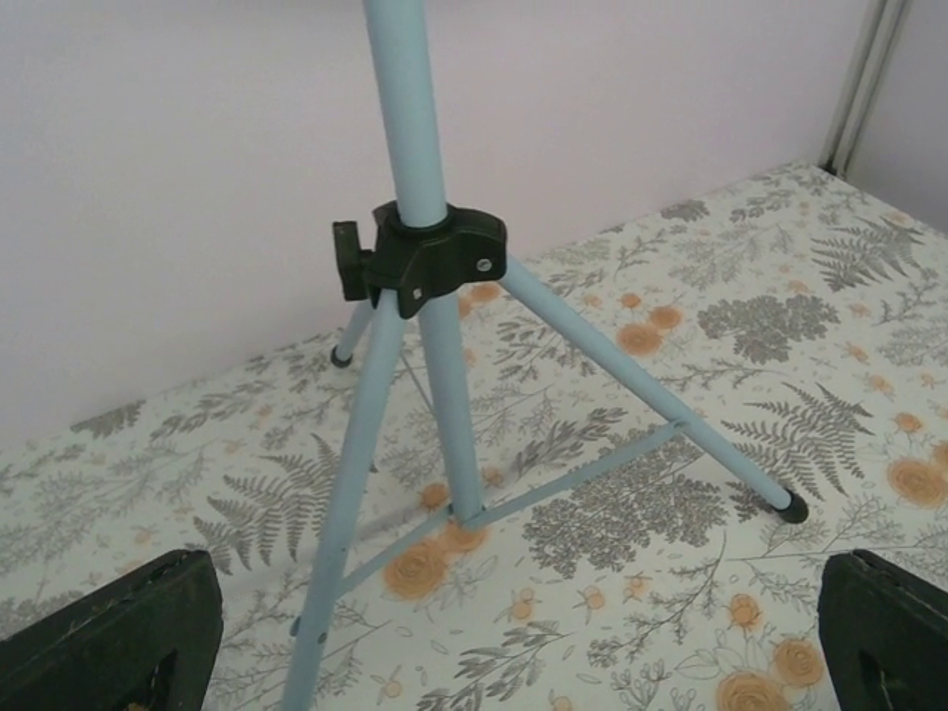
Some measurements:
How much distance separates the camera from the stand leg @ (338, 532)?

~26.4 cm

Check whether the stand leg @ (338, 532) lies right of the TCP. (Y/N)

N

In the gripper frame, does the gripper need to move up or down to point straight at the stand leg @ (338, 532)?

down

